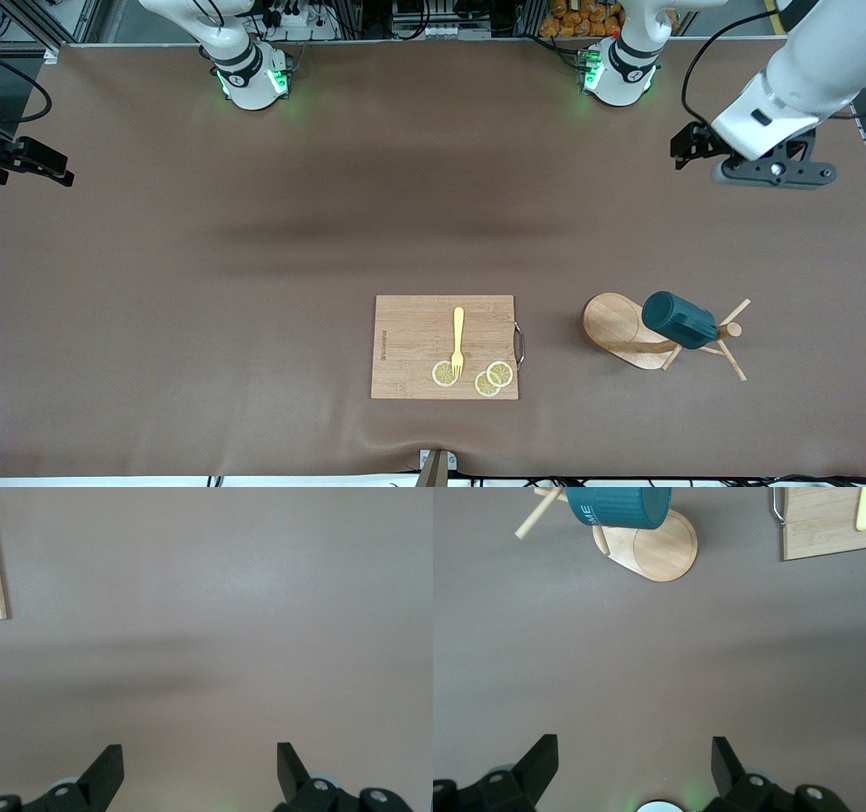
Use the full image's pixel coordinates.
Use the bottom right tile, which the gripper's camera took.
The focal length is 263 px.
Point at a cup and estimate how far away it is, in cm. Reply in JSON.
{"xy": [619, 506], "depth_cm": 28.0}
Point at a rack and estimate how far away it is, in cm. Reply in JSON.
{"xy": [663, 550], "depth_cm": 52.5}
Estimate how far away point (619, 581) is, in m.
0.558
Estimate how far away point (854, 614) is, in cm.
53.2
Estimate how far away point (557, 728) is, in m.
0.658
